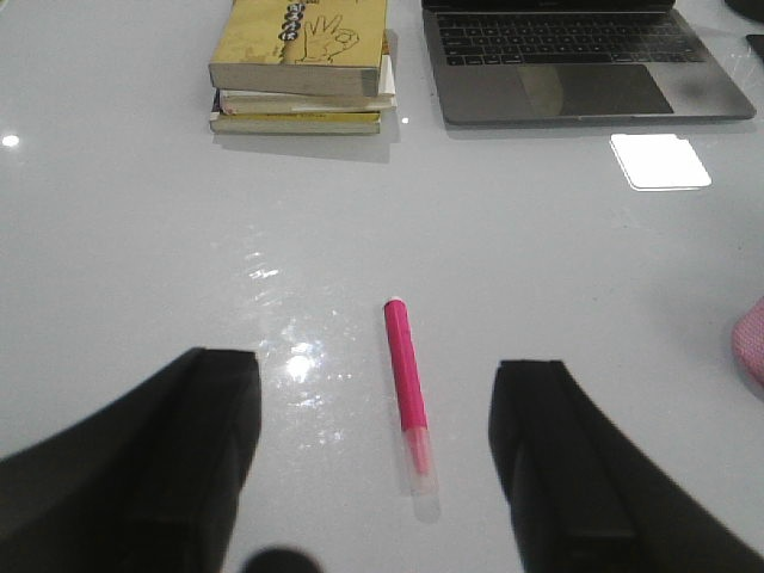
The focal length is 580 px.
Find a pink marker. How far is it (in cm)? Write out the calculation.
Location: (396, 316)
Opposite edges: (393, 299), (425, 493)
Size in pixels = √((425 - 393)² + (493 - 299)²) = 197 px
True size ≈ 12.7 cm
Distance = focal length × true size / size in pixels = 580 × 12.7 / 197 = 37.4 cm
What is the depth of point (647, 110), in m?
0.564
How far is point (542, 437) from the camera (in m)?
0.087
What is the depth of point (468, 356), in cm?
39.3
